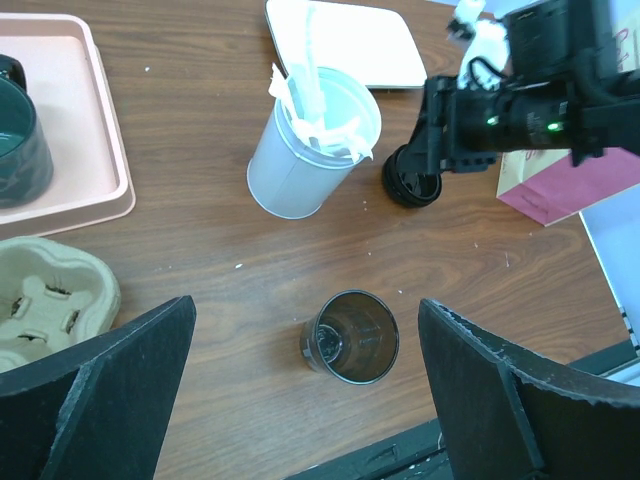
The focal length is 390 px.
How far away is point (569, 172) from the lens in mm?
555

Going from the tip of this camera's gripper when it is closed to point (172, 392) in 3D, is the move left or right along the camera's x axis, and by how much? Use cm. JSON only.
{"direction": "left", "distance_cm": 4.2}

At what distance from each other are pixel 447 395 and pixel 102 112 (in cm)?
45.0

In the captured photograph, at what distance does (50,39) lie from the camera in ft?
1.412

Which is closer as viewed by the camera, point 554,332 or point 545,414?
point 545,414

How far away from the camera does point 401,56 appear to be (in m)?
0.623

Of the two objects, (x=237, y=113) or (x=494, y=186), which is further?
(x=494, y=186)

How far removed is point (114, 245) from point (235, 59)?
11.94 inches

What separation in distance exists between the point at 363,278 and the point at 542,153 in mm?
342

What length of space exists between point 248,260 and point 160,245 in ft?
0.316

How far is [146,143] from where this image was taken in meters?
0.449

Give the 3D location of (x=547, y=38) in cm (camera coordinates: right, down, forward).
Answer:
(16.8, -15.6, 29.3)

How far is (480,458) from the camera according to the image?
0.300 ft

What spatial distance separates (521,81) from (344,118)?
177mm

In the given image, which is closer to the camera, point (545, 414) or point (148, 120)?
point (545, 414)

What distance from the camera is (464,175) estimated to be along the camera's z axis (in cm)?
63.3

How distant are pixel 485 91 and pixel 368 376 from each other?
304 millimetres

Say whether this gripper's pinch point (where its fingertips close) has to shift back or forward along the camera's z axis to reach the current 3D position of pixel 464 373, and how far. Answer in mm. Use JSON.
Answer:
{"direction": "back", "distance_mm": 46}

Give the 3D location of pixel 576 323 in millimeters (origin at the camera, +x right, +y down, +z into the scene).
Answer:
(407, 131, 628)

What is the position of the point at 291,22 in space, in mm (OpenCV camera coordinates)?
(-50, -317, 556)

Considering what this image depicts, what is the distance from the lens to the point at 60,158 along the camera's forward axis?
39.4 centimetres

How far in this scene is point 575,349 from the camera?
0.608 meters

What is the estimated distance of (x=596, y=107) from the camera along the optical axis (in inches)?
11.03

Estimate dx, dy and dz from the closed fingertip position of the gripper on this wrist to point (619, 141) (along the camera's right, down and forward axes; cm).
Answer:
(22.0, -9.8, 13.1)

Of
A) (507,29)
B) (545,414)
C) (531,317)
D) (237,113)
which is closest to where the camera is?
(545,414)

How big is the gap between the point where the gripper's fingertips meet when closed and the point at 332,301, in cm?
23.9

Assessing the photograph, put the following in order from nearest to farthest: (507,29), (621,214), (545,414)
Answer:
(545,414), (507,29), (621,214)
